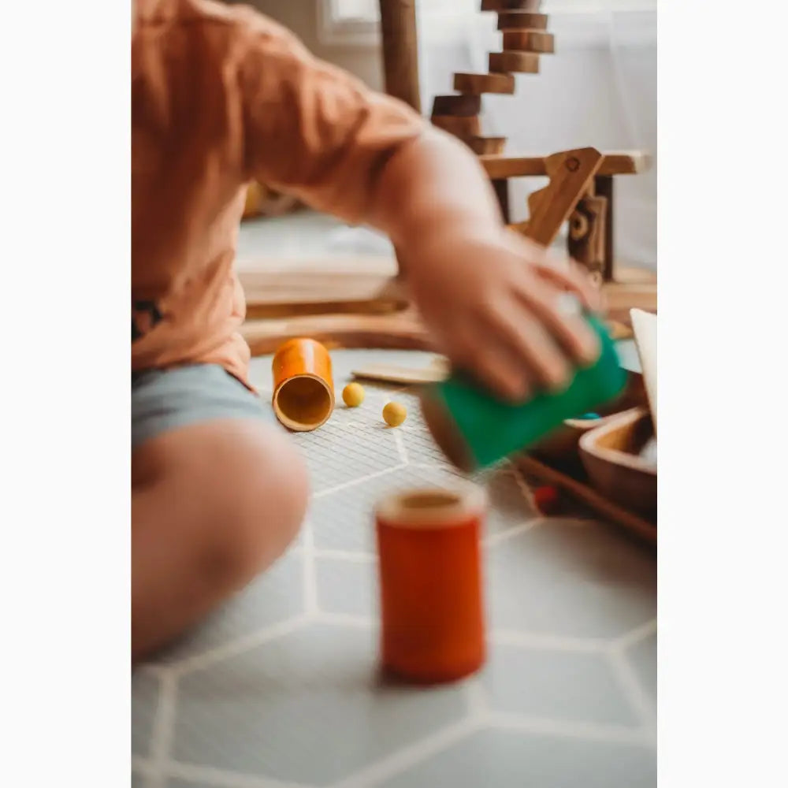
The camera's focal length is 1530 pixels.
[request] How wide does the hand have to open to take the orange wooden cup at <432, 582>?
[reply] It's about 52 millimeters across.
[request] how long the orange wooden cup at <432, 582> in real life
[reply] Roughly 100 millimeters at its longest.
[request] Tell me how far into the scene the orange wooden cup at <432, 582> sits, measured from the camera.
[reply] 791 millimeters, roughly.
